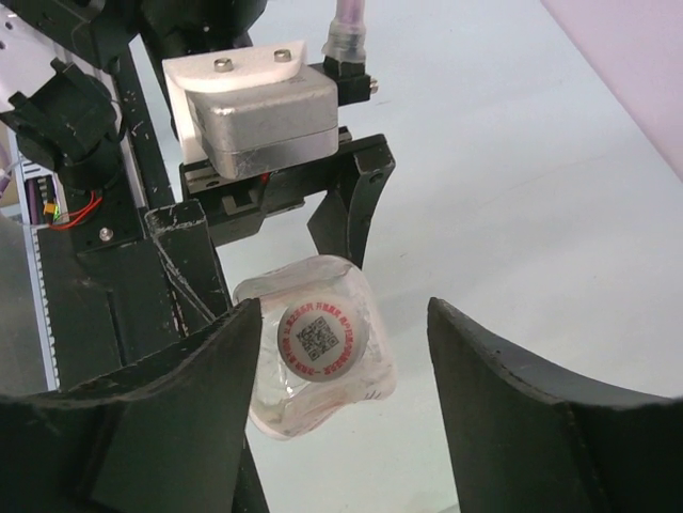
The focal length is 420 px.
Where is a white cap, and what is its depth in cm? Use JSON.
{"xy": [323, 333], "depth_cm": 14.3}
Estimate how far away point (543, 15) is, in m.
0.74
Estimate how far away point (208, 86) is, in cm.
12.4
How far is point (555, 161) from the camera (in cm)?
60.8
